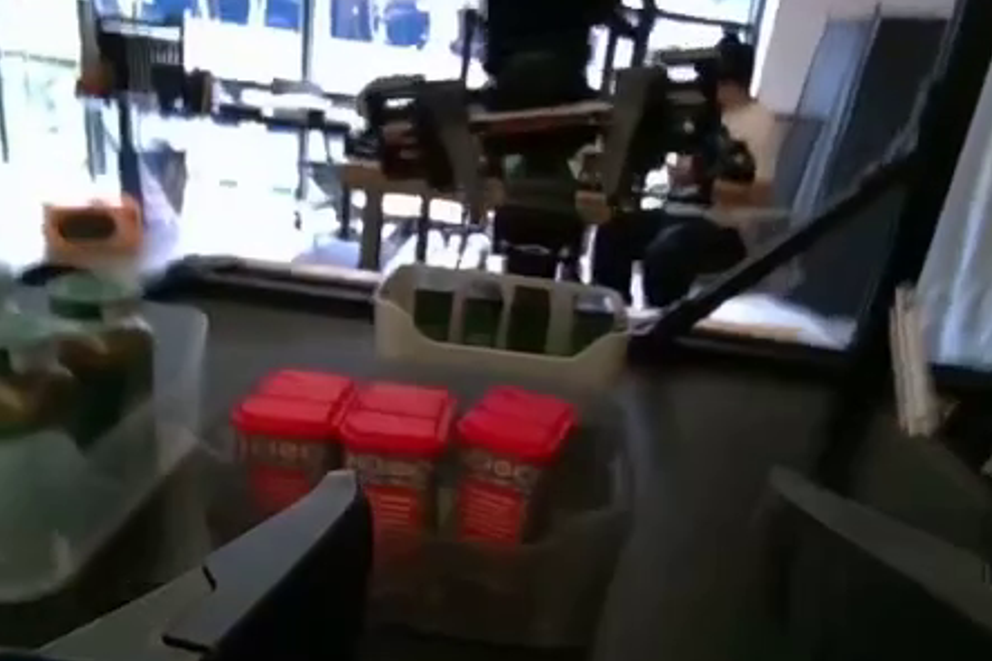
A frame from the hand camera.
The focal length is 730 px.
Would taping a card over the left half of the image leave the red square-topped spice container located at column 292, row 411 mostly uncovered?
no
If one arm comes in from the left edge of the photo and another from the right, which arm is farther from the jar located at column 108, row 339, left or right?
right
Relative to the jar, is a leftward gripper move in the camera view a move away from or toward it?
toward
